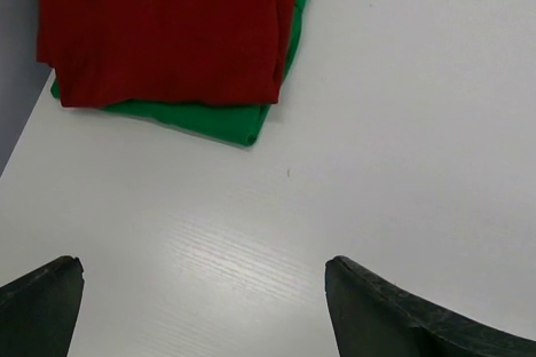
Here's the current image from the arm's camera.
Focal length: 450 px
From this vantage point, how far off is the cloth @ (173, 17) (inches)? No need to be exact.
15
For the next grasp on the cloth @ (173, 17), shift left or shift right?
left
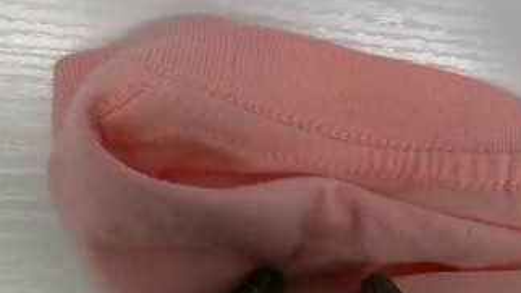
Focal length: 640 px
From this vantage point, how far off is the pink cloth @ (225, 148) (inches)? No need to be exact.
5
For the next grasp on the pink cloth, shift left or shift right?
left
